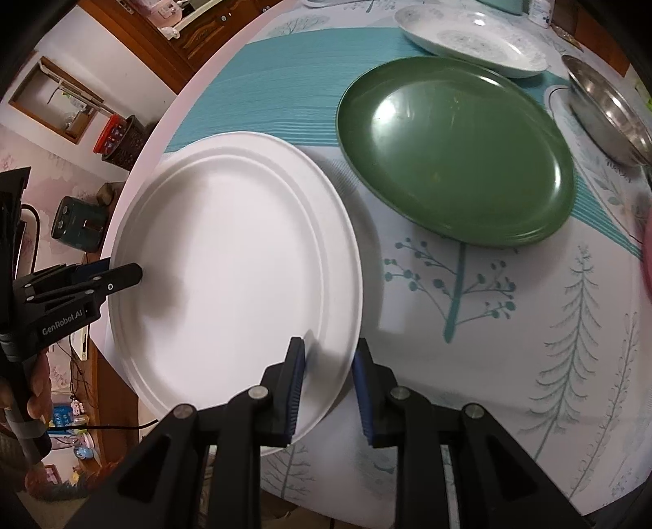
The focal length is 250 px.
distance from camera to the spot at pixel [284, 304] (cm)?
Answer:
About 14.0 cm.
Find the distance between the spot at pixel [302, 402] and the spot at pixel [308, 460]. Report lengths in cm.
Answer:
About 5.2 cm.
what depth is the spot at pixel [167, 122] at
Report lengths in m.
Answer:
About 0.251 m.
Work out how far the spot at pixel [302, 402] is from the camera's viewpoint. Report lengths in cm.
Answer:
About 11.3 cm.
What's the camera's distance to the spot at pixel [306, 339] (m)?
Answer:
About 0.127 m.
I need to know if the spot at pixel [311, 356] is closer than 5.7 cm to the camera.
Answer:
Nope.
